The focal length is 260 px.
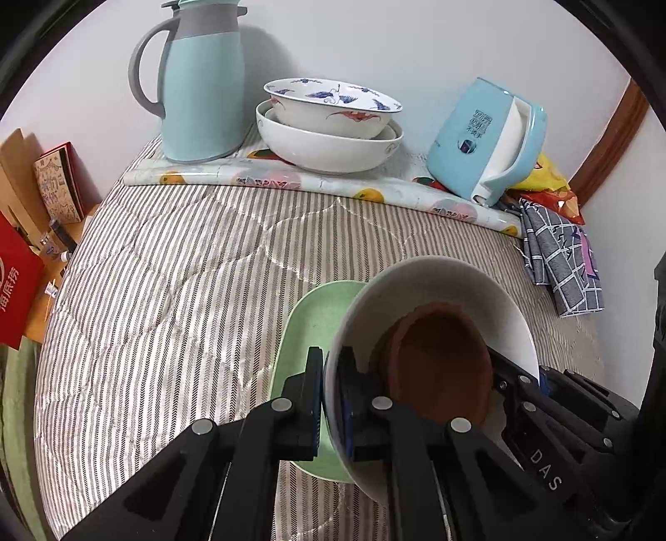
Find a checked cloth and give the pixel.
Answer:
[558, 258]

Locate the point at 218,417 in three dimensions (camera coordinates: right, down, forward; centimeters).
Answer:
(-8.3, 9.6, 16.1)

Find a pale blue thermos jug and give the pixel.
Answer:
[200,79]

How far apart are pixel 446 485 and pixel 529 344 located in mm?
102

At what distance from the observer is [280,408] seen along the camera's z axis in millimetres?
76

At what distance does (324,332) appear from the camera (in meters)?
0.178

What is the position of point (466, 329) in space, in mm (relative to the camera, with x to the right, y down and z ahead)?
(72, 21, 119)

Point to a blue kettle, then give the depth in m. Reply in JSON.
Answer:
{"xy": [487, 137], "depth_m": 0.259}

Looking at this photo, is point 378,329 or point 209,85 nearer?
point 378,329

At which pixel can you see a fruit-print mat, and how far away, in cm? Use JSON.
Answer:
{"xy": [291, 179], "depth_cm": 27.1}

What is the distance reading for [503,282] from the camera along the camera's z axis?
28.9 centimetres

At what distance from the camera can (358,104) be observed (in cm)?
31.6

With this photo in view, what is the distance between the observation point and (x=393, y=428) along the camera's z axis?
2.60 inches

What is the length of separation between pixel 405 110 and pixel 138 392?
53.4cm

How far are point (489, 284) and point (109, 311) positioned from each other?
304mm

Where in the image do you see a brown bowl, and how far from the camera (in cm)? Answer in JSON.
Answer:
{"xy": [441, 366], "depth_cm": 12.2}

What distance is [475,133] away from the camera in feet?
0.879

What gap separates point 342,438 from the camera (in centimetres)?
7.9

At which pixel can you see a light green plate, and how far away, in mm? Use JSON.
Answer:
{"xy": [316, 321], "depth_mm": 179}

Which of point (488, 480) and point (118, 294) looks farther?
point (118, 294)

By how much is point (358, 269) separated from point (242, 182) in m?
0.167

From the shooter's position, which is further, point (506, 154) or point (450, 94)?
point (450, 94)

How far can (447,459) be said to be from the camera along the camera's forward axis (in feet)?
0.194
